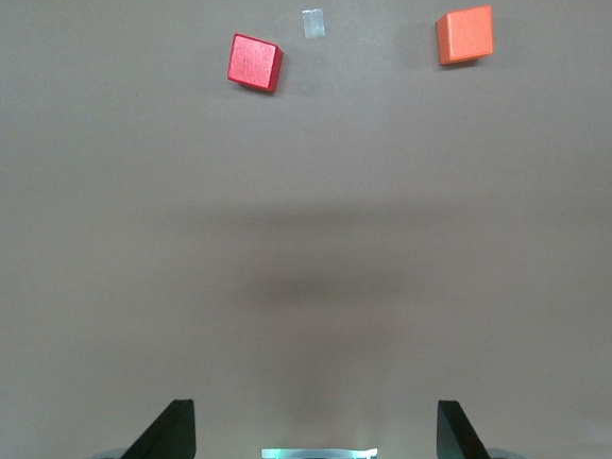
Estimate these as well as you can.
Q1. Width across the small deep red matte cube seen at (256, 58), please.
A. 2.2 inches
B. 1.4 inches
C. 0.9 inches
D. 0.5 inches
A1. A

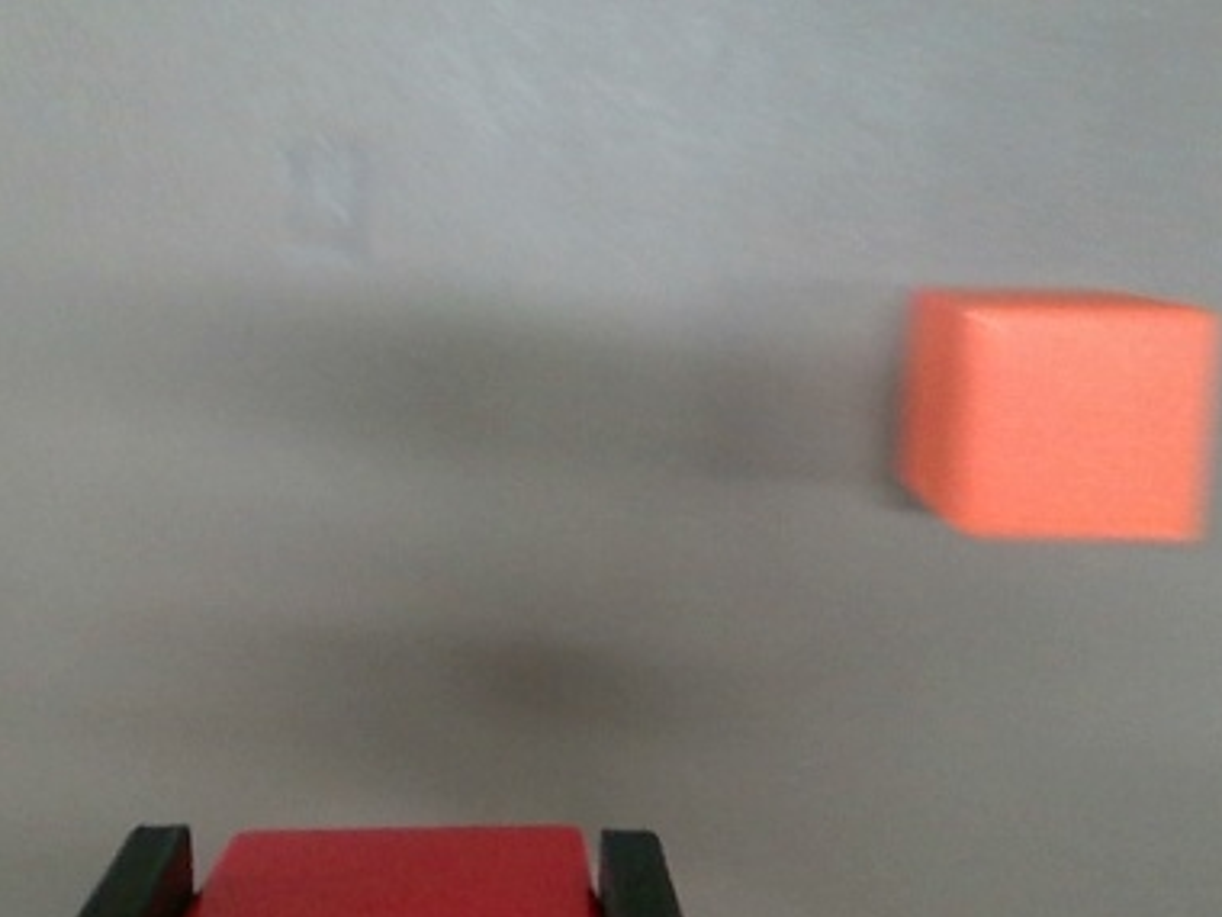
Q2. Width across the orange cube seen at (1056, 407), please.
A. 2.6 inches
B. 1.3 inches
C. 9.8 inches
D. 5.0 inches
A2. A

